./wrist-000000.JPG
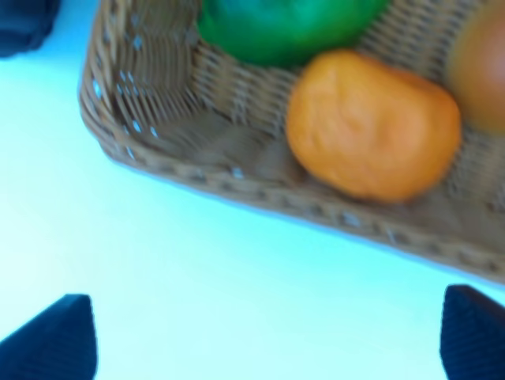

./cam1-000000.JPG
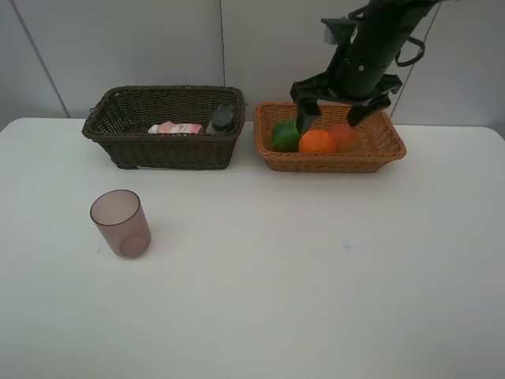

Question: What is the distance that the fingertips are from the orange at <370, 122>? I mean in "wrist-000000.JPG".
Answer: 10.4 centimeters.

